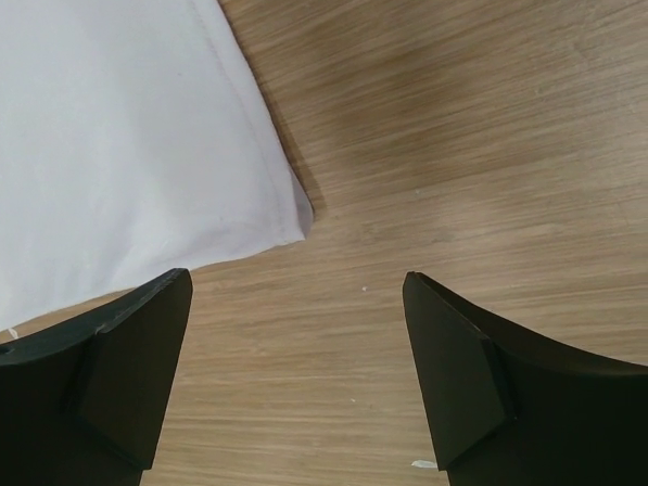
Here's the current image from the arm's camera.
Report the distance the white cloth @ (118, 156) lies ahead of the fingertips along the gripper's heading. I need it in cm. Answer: roughly 10.3 cm
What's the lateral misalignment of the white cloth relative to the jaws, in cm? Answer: left by 10.1 cm
